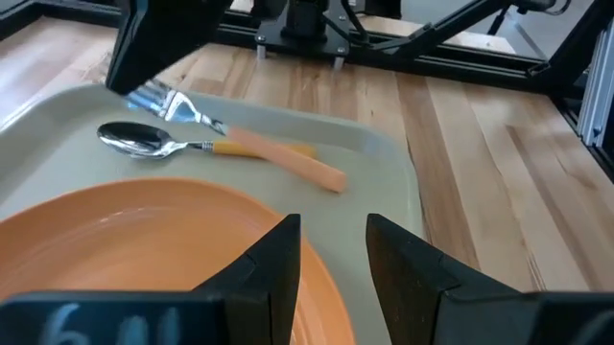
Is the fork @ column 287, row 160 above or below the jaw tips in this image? above
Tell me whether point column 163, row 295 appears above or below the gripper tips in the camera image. below
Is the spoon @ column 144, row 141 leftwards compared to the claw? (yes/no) yes
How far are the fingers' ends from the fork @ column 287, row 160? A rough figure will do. roughly 7 inches
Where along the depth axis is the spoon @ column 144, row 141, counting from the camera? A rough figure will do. roughly 11 inches
